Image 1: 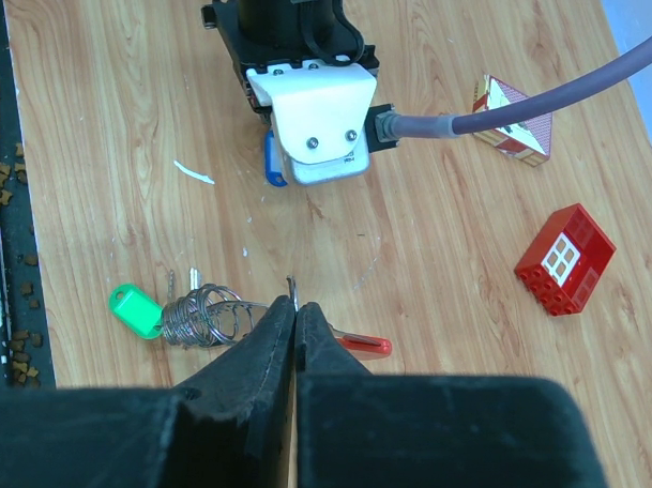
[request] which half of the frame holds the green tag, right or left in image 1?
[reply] Left
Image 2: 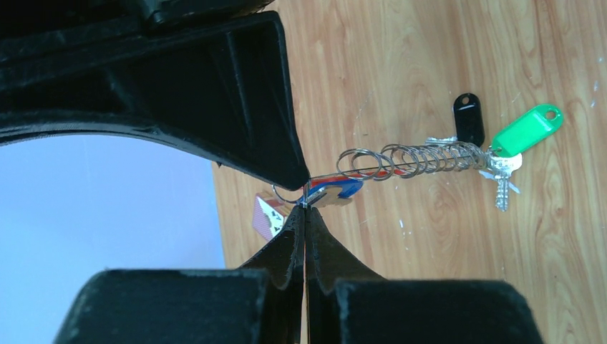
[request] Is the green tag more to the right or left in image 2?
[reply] Right
